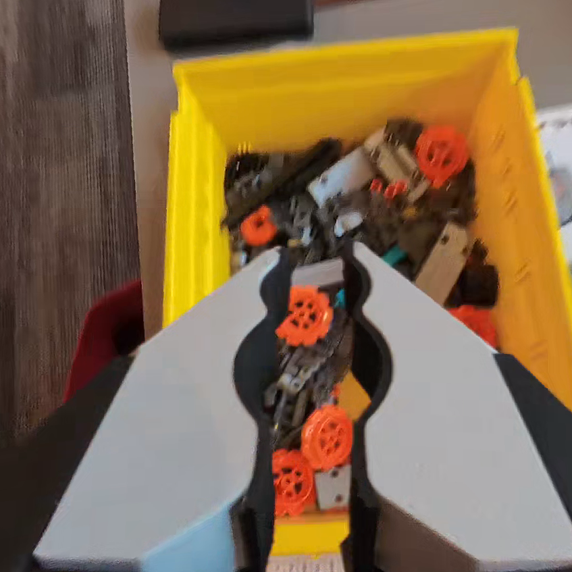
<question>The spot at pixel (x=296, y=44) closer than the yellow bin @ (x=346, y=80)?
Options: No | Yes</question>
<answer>No</answer>
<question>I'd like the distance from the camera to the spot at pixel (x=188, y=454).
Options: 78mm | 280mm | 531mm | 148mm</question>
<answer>78mm</answer>
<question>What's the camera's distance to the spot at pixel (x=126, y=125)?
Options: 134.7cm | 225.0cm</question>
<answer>134.7cm</answer>
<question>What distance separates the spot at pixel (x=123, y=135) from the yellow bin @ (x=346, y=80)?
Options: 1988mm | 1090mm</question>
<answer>1090mm</answer>
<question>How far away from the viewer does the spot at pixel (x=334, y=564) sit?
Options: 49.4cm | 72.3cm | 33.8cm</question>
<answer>33.8cm</answer>
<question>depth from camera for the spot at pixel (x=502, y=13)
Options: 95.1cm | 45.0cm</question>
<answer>45.0cm</answer>
